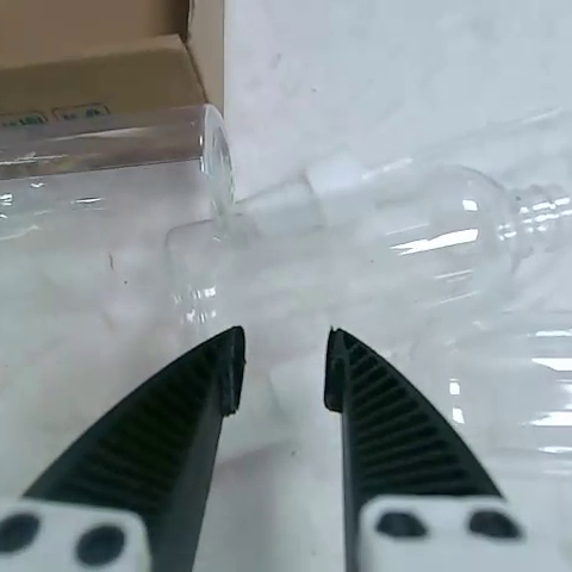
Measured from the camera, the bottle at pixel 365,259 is 7.8 inches away.
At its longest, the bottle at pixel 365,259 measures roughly 5.5 inches.
